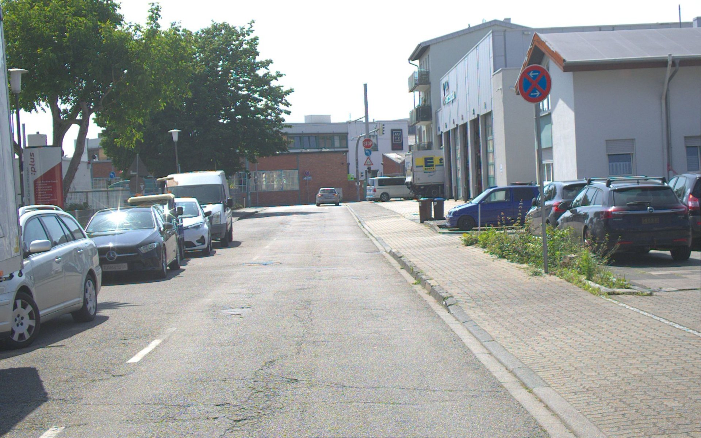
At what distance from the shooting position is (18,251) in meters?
11.4

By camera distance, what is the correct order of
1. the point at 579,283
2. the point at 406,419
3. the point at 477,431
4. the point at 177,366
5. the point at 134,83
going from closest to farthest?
the point at 477,431, the point at 406,419, the point at 177,366, the point at 579,283, the point at 134,83

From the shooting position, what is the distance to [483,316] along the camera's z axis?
48.8 feet

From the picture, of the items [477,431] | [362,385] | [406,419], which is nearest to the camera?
[477,431]

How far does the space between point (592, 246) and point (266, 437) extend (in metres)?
12.7

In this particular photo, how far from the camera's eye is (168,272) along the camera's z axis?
24384mm

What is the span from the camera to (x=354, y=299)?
687 inches

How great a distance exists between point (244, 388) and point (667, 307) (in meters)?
6.56

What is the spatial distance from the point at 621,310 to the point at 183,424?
7.29 metres

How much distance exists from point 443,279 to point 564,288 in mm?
2749

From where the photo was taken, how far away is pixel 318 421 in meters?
8.49

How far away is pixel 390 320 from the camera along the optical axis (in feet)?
48.7

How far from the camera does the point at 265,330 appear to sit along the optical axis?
45.3 feet

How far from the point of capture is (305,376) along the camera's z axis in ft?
34.3

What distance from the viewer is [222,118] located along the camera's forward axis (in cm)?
7896

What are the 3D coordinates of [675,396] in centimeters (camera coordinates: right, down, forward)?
(233, 128, 888)

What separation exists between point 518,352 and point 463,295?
4.99 meters

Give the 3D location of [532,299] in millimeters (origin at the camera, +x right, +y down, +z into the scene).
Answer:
(2337, 1078, 15903)

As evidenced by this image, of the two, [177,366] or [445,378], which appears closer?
[445,378]

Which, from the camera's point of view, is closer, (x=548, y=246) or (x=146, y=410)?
(x=146, y=410)

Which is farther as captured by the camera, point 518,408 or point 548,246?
point 548,246

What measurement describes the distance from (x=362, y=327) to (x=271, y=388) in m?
4.39

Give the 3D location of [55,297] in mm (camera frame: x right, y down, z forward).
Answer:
(-3269, 920, 13963)
